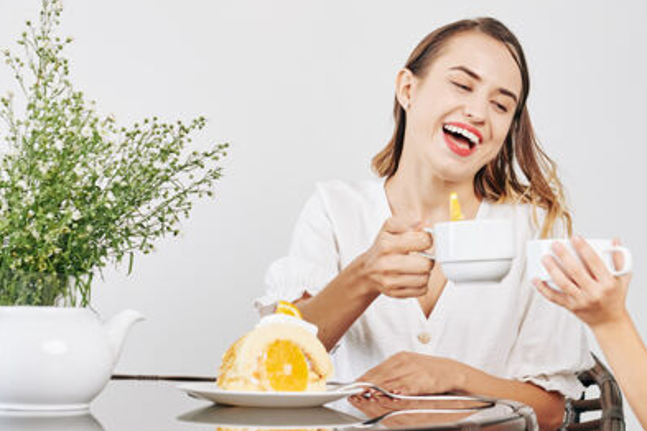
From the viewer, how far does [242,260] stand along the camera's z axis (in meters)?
2.96

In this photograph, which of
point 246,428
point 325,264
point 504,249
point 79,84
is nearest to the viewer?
point 246,428

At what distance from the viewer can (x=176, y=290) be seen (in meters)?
2.93

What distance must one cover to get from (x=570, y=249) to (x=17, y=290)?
2.12 feet

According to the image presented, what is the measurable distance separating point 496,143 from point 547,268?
0.69 m

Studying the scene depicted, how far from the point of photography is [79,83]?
291cm

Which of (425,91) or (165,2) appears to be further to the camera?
(165,2)

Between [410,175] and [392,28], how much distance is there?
49.1 inches

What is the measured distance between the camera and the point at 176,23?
2970 millimetres

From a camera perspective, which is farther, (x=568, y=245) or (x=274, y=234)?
(x=274, y=234)

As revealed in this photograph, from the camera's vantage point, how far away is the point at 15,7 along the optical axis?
2872mm

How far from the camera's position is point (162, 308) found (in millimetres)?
2916

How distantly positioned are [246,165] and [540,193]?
1173 mm

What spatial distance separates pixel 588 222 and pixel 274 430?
2400 millimetres

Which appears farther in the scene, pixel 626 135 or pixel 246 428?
pixel 626 135

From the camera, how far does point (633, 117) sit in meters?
3.34

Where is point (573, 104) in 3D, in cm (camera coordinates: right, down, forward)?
(73, -32, 329)

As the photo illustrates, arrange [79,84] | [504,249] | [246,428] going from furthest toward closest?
[79,84], [504,249], [246,428]

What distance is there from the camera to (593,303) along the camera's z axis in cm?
121

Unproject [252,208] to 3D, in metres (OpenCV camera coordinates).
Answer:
(-0.18, -0.02, 2.98)

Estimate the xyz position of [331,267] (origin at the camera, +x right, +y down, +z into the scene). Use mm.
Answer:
(14, 84, 1865)

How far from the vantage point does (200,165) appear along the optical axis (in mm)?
1561

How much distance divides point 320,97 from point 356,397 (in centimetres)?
174
